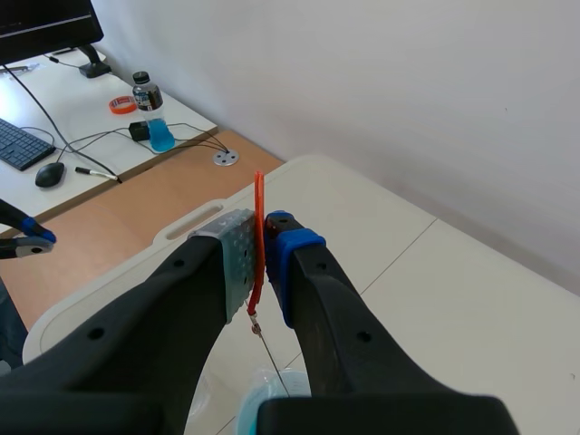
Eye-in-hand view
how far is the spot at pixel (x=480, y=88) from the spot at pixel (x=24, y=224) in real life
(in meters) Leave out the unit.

0.611

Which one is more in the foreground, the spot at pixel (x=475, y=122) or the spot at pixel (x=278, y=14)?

spot at pixel (x=475, y=122)

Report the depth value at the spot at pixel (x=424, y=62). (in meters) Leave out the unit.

0.581

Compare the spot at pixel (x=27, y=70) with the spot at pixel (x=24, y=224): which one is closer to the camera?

spot at pixel (x=24, y=224)

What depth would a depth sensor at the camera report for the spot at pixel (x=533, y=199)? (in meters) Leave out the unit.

0.574

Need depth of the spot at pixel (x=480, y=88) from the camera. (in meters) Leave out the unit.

0.541

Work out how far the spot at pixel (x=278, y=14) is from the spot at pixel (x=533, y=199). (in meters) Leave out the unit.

0.609

